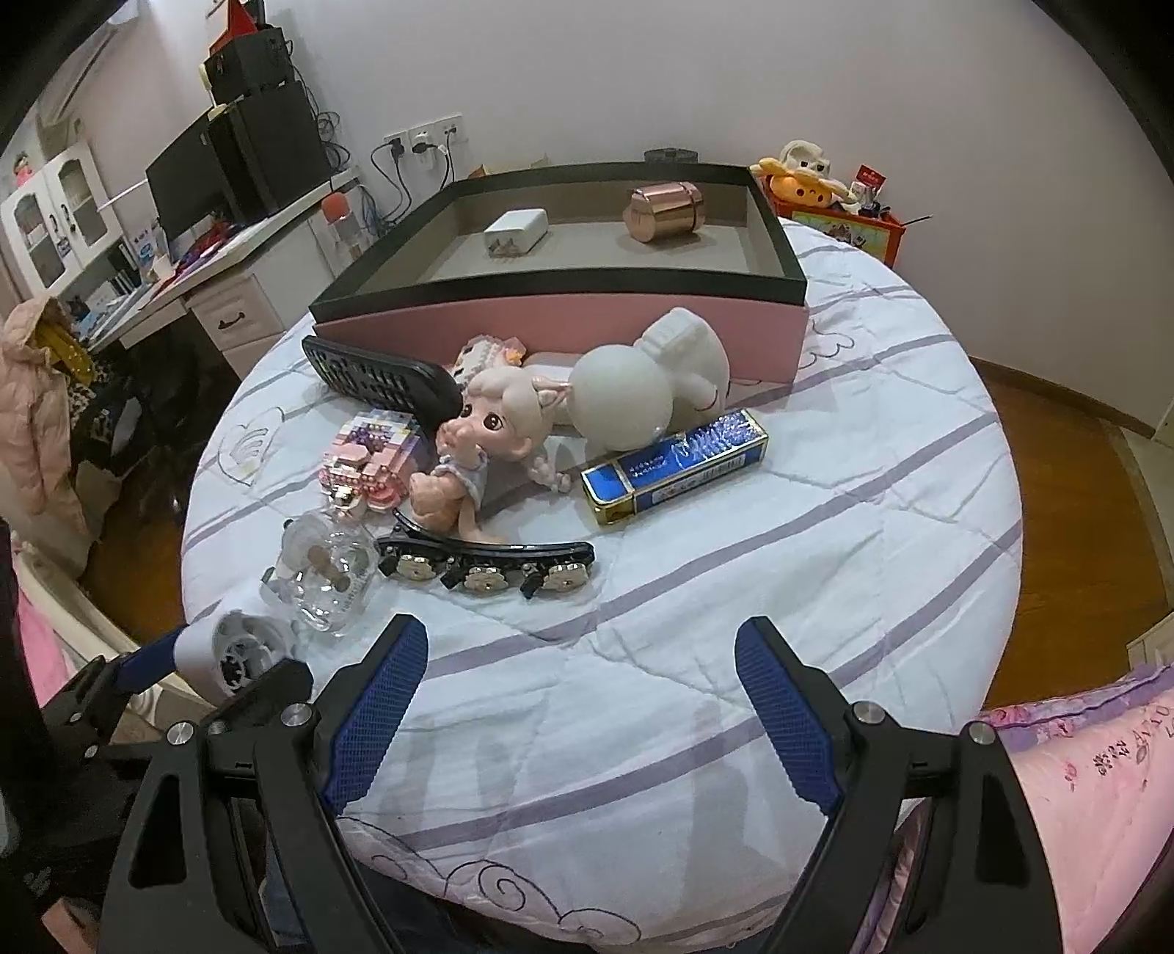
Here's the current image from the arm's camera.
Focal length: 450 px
(1) Does the right half of the photo contain more or less of the toy box at (836, 199) than the left half?
Options: less | more
Solution: more
(2) Pushing the black remote at (381, 376) away from the copper can at (663, 210): right or left, camera view?
Options: left | right
Solution: left
